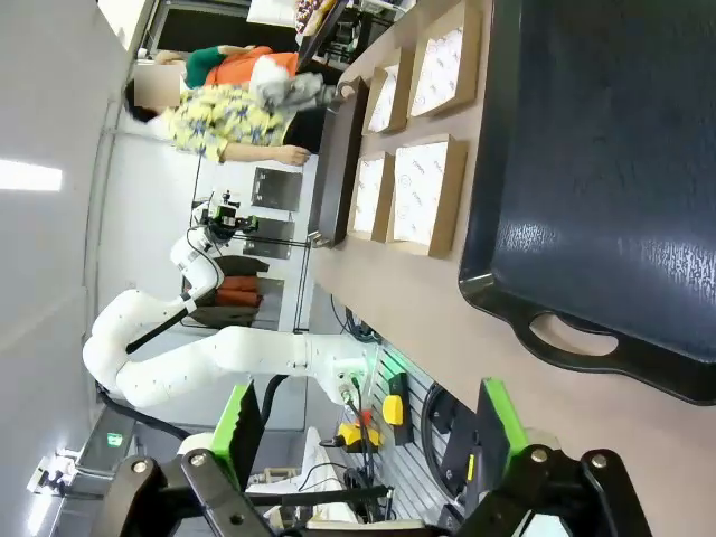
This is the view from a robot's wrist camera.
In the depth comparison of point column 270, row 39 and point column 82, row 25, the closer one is point column 82, row 25.
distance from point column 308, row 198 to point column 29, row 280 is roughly 2.92 metres
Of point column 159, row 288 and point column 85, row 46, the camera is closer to point column 85, row 46.
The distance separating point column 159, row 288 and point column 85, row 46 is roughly 2.60 metres.
